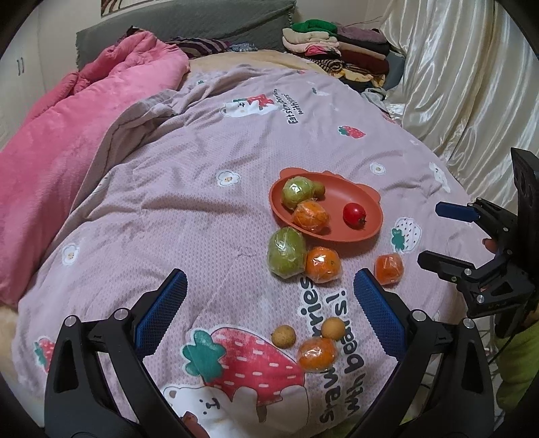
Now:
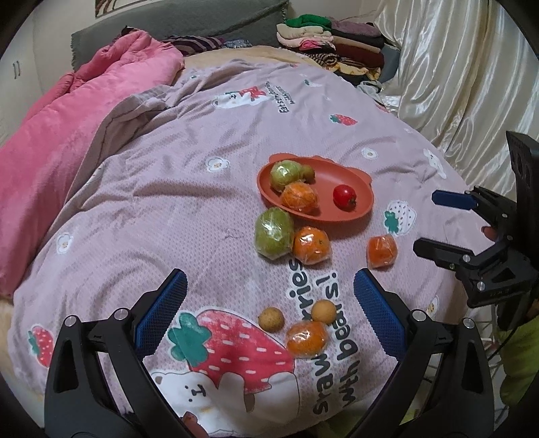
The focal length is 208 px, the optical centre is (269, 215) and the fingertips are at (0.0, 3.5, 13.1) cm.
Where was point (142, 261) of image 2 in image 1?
[154, 279]
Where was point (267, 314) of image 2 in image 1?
[280, 333]
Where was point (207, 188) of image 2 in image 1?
[219, 204]
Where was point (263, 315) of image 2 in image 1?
[277, 333]
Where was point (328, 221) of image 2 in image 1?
[339, 241]
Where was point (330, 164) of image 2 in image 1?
[341, 180]
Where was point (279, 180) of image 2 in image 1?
[291, 197]
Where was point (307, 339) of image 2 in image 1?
[318, 355]
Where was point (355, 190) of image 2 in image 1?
[365, 209]
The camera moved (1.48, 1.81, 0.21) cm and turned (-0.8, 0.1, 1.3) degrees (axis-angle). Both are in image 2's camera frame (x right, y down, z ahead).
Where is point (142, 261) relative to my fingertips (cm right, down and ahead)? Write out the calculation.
In image 1: (154, 279)
Lens distortion: too large to triangulate
Depth by eye: about 18.7 cm
Right of the camera: about -13.5 cm
Down from the camera: about 4.9 cm
Offset = (right, down, depth) - fingertips = (-13.5, 4.9, 18.7) - (0.0, 3.5, 13.1) = (-13.5, 1.4, 5.6) cm
Would closing now pinch that exact spot? no
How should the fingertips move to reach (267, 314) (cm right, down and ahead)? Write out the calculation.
In image 1: (280, 333)
Lens distortion: too large to triangulate
Depth by eye: about 17.4 cm
Right of the camera: about -0.2 cm
Down from the camera: about 9.0 cm
Offset = (right, down, depth) - fingertips = (-0.2, 9.0, 17.4) - (0.0, 3.5, 13.1) = (-0.2, 5.5, 4.3) cm
Would closing now pinch that exact spot? no
